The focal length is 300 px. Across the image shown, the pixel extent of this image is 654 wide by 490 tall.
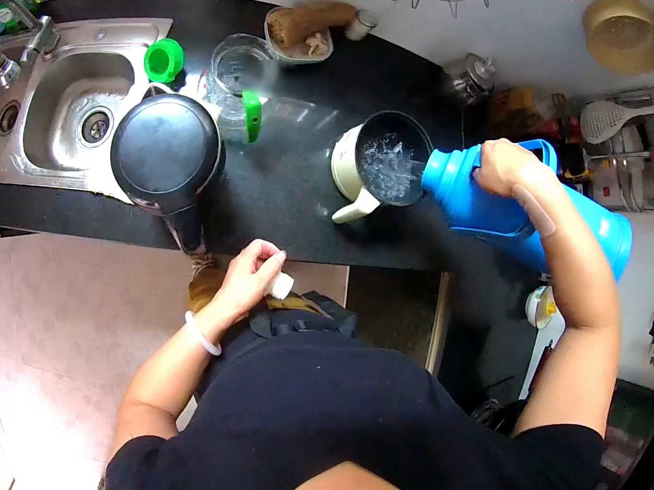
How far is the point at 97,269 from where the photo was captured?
1.060 meters

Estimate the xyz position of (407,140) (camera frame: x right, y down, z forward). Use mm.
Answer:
(164, -214, 575)

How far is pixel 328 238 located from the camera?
2.044 feet

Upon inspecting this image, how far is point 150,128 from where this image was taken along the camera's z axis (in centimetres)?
26.4

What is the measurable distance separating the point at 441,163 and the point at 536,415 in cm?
37.8

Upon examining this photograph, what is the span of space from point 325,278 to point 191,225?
1.135m

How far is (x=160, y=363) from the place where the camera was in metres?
0.311

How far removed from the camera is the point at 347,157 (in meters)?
0.521

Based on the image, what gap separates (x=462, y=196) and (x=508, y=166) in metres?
0.122

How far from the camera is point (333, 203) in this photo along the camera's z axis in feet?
2.015

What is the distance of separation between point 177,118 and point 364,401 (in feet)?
1.065

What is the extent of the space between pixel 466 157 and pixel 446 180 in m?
0.049

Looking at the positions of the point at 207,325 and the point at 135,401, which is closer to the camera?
the point at 135,401

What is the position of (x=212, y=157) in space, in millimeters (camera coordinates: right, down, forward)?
(-124, -94, 299)

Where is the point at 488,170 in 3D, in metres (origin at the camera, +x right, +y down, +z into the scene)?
(0.191, -0.088, 0.313)

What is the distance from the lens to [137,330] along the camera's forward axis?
43.31 inches

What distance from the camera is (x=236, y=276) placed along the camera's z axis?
38.2 centimetres

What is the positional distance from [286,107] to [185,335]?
1.629 feet

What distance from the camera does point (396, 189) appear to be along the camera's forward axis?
0.578 metres
